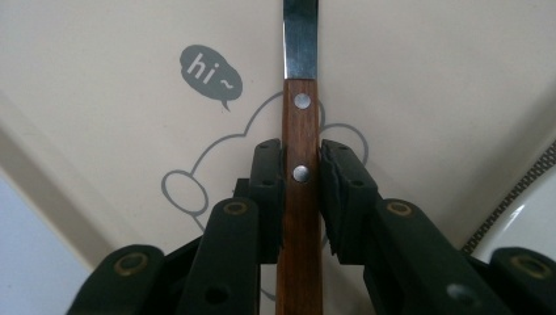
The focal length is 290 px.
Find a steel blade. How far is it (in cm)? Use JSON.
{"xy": [300, 40], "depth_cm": 10.2}
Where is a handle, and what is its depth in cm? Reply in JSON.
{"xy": [300, 197], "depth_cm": 9.1}
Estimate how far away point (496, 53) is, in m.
0.110
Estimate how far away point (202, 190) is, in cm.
11.6
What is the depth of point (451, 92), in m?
0.110
